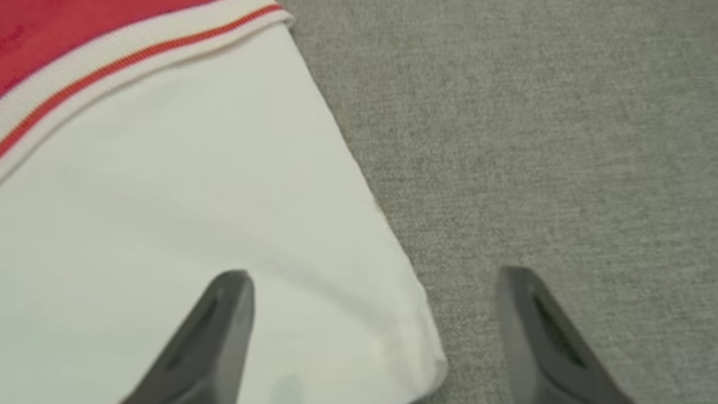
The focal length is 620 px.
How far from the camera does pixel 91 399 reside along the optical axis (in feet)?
0.42

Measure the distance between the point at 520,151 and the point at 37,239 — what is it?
125 millimetres

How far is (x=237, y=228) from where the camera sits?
0.15 m

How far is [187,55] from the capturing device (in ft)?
0.59

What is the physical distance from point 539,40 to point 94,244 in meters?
0.14

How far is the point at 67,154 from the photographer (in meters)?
0.16

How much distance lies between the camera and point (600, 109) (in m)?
0.17

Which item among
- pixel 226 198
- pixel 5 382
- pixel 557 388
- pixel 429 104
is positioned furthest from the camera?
pixel 429 104

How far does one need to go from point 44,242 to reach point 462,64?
12.5 centimetres

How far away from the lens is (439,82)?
183 millimetres

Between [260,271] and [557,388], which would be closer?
[557,388]

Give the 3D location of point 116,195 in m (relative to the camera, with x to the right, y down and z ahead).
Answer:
(-0.061, -0.002, 0.155)

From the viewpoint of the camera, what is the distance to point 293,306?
140mm

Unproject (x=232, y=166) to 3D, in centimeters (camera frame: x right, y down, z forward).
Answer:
(-3.3, -0.9, 16.1)

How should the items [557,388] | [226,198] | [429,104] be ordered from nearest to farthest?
[557,388] < [226,198] < [429,104]

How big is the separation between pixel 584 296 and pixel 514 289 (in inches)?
1.99

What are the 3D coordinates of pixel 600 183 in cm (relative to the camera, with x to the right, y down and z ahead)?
(6.2, -0.4, 15.8)

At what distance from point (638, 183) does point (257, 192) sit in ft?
0.32

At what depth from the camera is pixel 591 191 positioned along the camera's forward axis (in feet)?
0.52

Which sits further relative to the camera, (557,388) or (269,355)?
(269,355)

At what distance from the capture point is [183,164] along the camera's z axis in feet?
0.52

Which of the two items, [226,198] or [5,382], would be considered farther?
[226,198]

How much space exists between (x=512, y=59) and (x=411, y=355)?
0.328 feet
